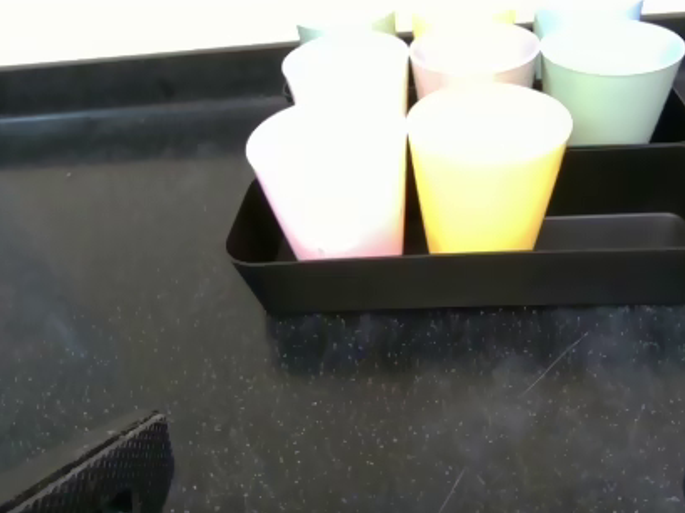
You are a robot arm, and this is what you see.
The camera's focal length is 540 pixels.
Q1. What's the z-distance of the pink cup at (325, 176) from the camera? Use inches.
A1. 9.3 in

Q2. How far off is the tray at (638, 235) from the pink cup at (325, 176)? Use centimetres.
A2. 18.9 cm

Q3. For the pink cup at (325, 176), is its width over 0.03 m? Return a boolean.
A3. true

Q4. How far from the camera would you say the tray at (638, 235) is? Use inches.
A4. 12.4 in

